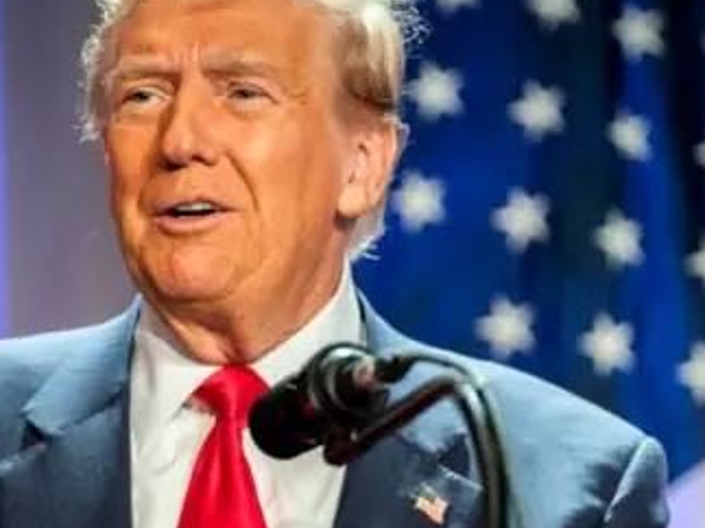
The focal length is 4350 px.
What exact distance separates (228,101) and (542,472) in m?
0.47

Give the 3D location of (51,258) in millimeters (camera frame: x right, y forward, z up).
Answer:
(-395, 5691, 7)

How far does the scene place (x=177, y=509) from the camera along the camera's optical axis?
4087mm

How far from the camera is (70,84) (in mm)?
5727

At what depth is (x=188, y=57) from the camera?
419cm

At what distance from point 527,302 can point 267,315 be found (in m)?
1.51

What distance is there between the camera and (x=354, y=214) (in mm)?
4458

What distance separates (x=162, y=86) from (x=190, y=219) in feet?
0.63

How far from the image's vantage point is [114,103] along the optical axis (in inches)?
168

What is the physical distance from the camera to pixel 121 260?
5697 mm

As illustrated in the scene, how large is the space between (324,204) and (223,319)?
0.18m

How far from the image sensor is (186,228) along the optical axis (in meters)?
4.07

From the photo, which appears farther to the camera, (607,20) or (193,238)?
(607,20)

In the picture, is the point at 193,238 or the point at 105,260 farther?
the point at 105,260

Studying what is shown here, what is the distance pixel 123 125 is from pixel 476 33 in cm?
163

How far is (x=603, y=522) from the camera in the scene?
4152 mm

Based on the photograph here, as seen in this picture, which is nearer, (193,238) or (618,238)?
(193,238)

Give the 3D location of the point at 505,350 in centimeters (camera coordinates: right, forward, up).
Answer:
(20, 569, -11)

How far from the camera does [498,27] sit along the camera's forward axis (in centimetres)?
577

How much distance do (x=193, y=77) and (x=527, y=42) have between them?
5.31 feet

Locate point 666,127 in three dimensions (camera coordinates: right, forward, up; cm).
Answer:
(41, 570, 18)
